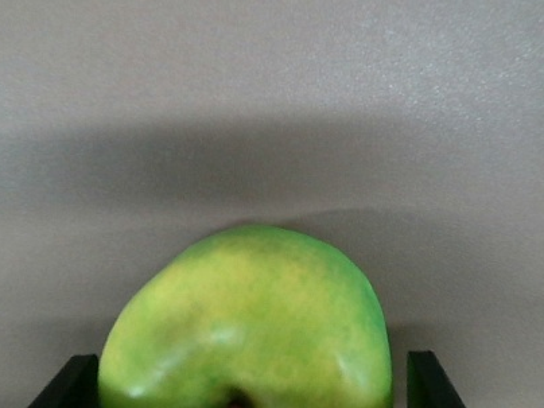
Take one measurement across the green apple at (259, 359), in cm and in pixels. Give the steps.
Actual size ≈ 7.2 cm
Endpoints: (101, 359), (389, 359)
Size in pixels = 389 − 101 = 288 px
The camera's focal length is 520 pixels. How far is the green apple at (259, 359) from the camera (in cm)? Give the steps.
Depth = focal length × actual size ÷ size in pixels = 520 × 7.2 ÷ 288 = 13.0 cm
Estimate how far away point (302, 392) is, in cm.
11.9
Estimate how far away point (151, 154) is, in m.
0.17
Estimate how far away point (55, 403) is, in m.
0.12
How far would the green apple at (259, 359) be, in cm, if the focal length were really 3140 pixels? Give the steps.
Depth = focal length × actual size ÷ size in pixels = 3140 × 7.2 ÷ 288 = 78.5 cm
